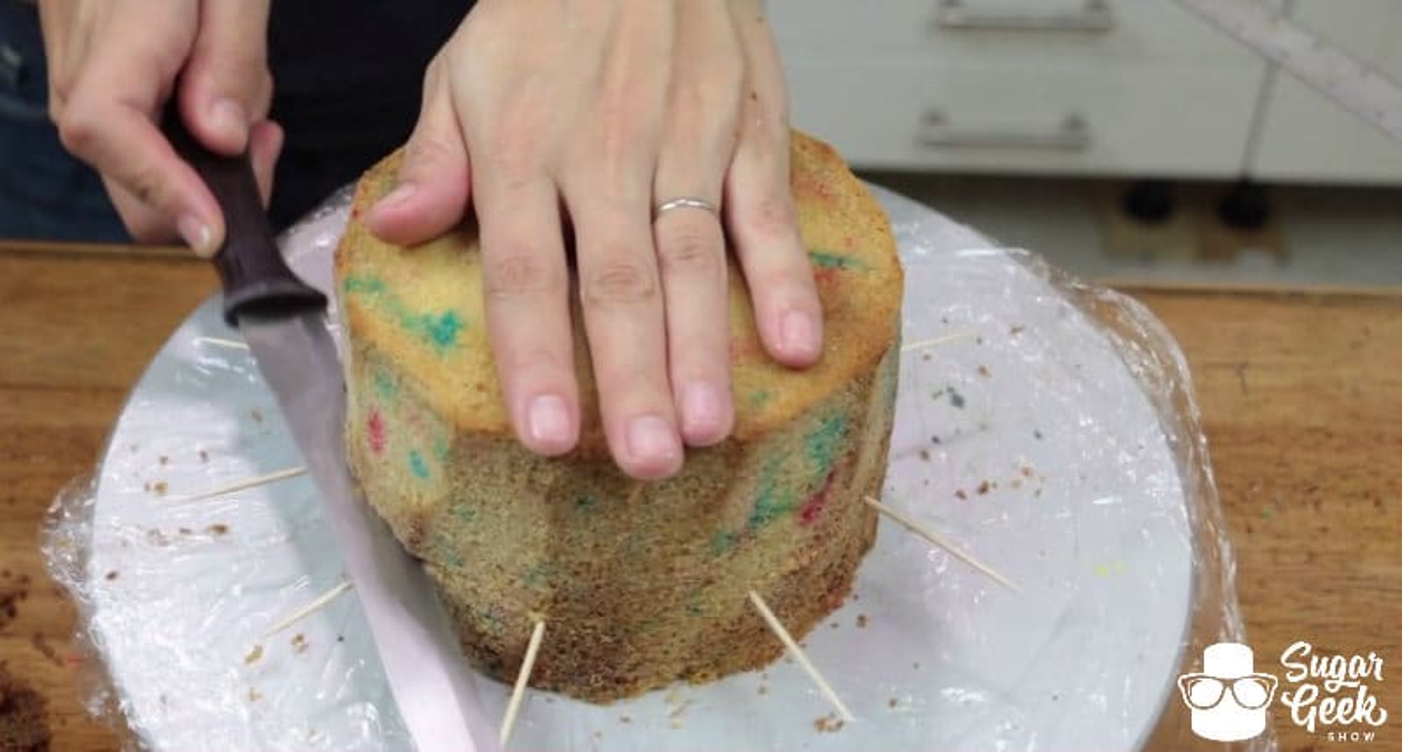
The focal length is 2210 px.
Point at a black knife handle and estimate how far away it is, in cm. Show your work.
Location: (244, 235)
Opposite edges: (174, 107), (281, 312)
Apparent span = √((281 - 174)² + (312 - 107)²) = 231 px
Physical span ≈ 6.4 cm
Depth = focal length × physical span / apparent span = 2210 × 6.4 / 231 = 61.2 cm
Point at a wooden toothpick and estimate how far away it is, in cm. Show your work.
Location: (940, 542)
Opposite edges: (866, 496), (1017, 588)
Apparent span = √((1017 - 866)² + (588 - 496)²) = 177 px
Physical span ≈ 4.9 cm
Depth = focal length × physical span / apparent span = 2210 × 4.9 / 177 = 61.2 cm
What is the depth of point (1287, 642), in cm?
65.5
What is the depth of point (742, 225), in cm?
57.7
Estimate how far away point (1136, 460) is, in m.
0.650
